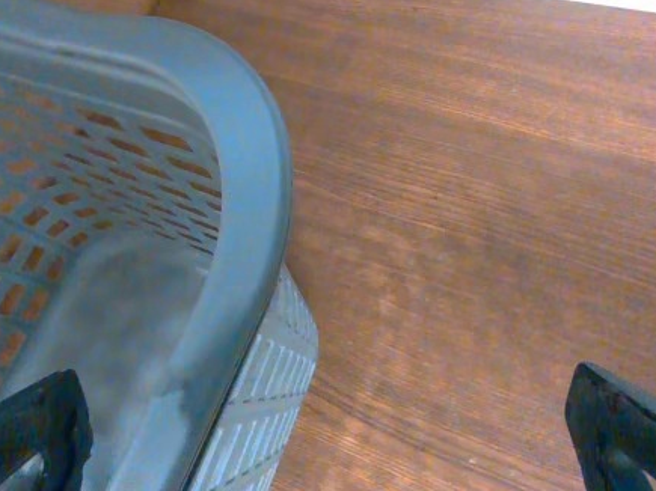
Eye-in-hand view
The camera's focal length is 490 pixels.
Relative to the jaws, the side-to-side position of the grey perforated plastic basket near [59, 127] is 13.5 centimeters to the left.
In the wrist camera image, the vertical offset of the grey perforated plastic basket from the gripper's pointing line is 0.8 centimeters up.
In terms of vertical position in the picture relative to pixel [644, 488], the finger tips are further up.
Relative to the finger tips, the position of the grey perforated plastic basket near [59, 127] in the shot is higher.
